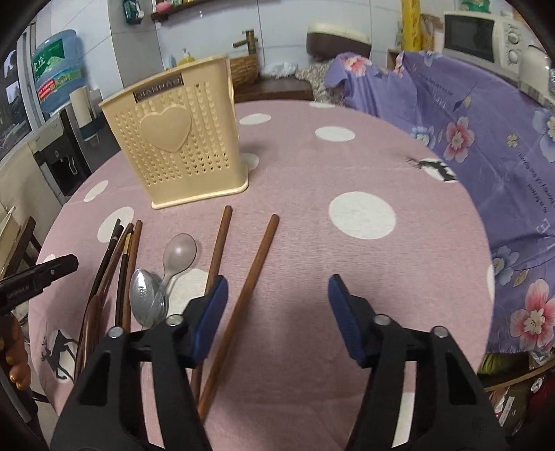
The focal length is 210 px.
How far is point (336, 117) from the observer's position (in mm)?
409

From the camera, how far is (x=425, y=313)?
0.127 metres

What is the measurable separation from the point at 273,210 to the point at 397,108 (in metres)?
0.732

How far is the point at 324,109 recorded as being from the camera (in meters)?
0.452

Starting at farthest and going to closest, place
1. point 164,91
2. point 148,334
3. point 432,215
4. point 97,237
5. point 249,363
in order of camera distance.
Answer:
point 97,237, point 432,215, point 164,91, point 249,363, point 148,334

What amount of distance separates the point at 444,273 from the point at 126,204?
0.411 metres

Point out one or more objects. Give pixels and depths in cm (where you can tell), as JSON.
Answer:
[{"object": "steel spoon", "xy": [146, 300], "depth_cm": 15.0}, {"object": "clear plastic spoon", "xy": [179, 252]}]

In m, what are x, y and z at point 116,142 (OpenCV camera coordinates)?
(-0.840, -0.424, 0.806)

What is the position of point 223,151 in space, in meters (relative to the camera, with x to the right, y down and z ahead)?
(-0.057, -0.076, 0.211)

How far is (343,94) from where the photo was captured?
0.619 m

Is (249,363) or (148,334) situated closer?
(148,334)

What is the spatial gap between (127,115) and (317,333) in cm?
25.9

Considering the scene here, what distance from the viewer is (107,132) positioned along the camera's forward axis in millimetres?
721

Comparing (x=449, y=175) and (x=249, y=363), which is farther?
(x=449, y=175)

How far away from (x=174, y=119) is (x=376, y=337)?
22.5cm

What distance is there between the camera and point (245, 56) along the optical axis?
64.2cm

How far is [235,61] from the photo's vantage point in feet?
2.034

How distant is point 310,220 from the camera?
8.20 inches
